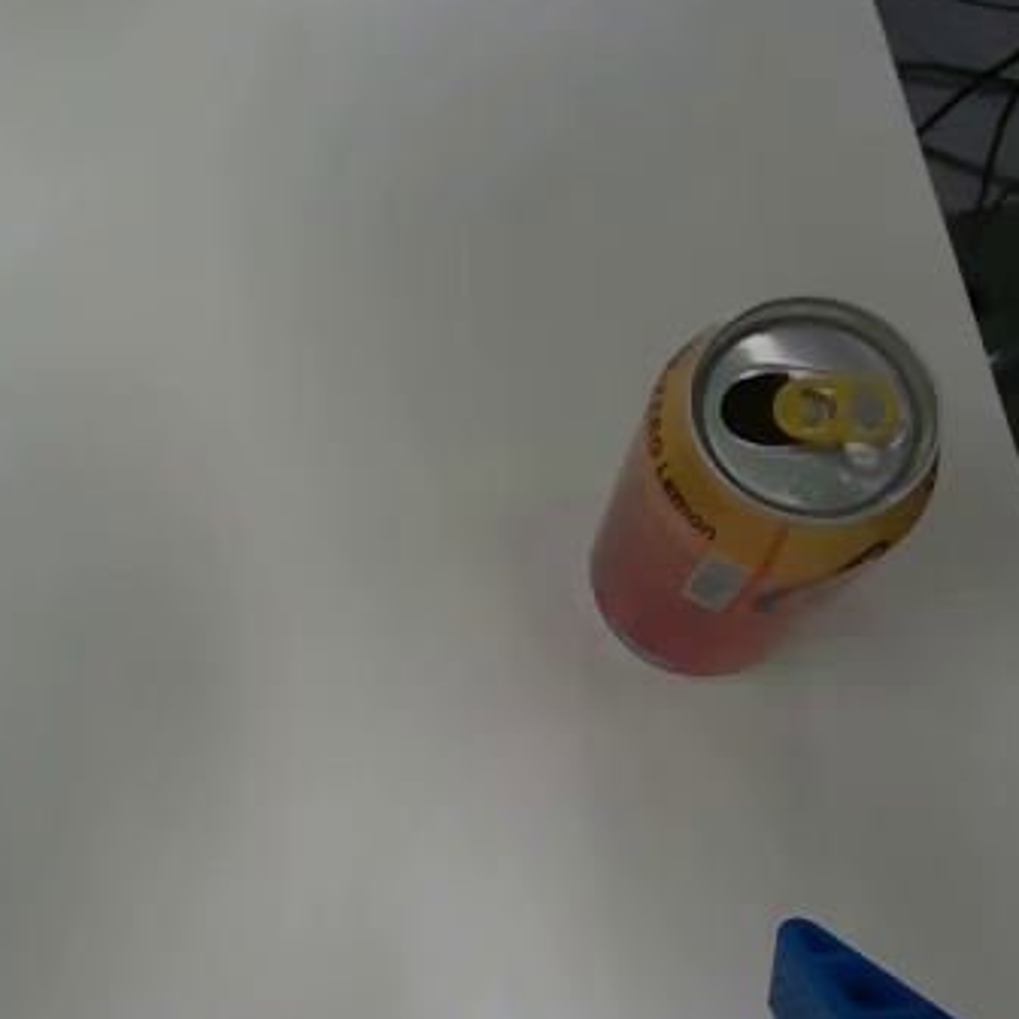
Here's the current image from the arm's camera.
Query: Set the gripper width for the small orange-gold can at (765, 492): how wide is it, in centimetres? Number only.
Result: 6.2
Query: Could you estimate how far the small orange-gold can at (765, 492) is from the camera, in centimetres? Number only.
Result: 25.6
